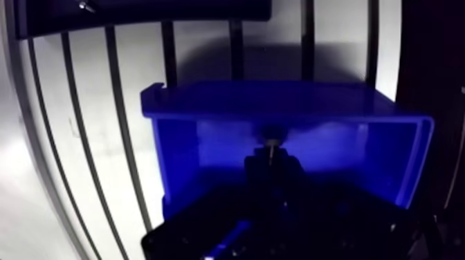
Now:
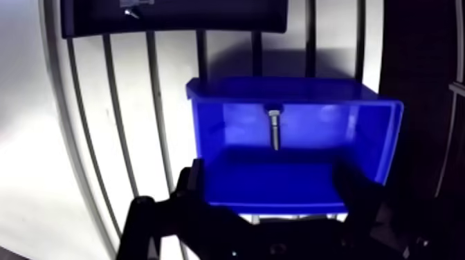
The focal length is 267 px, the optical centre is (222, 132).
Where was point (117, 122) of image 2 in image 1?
[81, 133]
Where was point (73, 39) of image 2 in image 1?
[33, 39]
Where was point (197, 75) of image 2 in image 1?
[163, 79]
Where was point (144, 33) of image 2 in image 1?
[102, 29]
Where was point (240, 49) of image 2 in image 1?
[216, 45]
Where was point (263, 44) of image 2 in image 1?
[245, 39]
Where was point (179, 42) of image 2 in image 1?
[142, 39]
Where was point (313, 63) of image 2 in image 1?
[311, 61]
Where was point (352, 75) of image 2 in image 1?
[362, 77]
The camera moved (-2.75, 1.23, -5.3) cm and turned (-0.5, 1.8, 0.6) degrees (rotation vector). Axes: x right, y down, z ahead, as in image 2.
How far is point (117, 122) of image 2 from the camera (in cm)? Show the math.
In image 1: (81, 133)
Lens distortion: too large to triangulate
Depth by eye ≈ 28.1 cm
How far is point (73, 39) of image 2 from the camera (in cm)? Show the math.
In image 1: (33, 39)
Lens distortion: too large to triangulate
Depth by eye ≈ 24.3 cm
